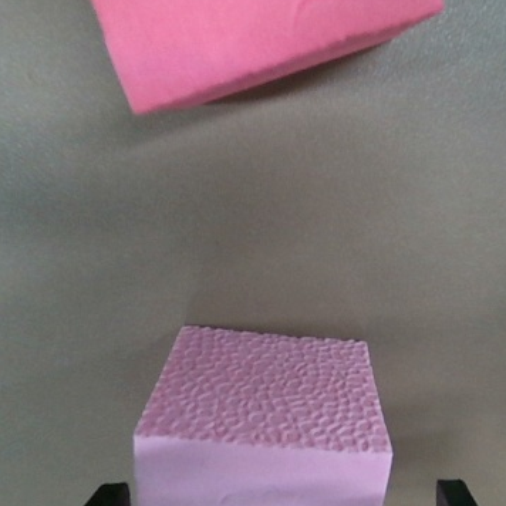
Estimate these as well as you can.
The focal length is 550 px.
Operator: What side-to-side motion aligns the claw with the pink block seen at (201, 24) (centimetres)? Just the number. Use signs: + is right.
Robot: -1.0
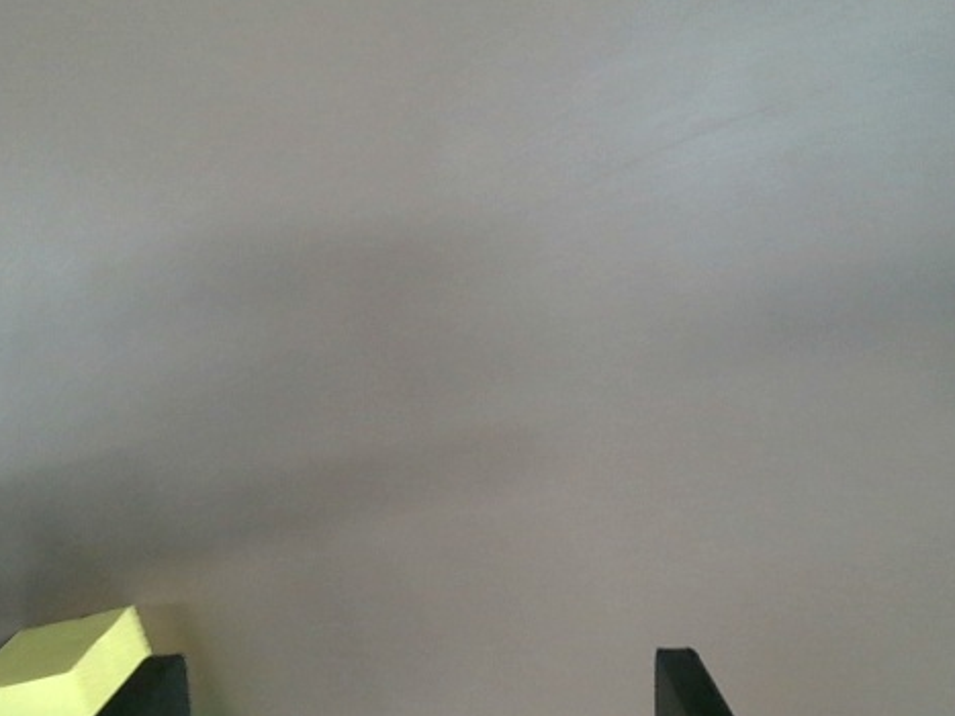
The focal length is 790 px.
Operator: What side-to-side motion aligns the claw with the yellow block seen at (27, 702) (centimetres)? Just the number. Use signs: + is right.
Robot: -18.8
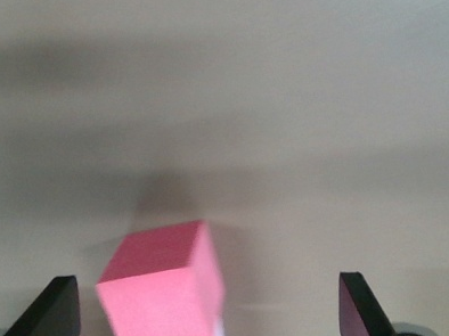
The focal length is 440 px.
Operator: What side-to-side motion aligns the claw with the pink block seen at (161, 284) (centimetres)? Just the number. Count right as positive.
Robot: -3.3
